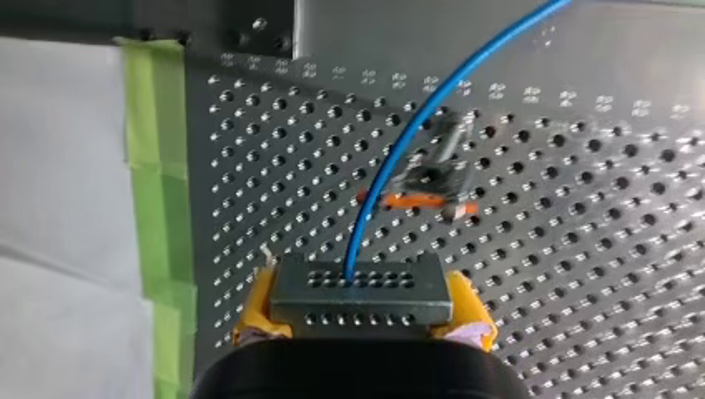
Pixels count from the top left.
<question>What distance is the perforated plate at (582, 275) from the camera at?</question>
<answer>32.3 centimetres</answer>
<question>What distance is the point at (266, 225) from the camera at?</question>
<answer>37.6 centimetres</answer>
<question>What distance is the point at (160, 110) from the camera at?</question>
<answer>36.8 centimetres</answer>
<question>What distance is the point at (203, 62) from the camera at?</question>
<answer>34.6 centimetres</answer>
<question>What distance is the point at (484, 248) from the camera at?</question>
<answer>33.5 centimetres</answer>
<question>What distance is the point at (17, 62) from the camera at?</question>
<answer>39.2 centimetres</answer>
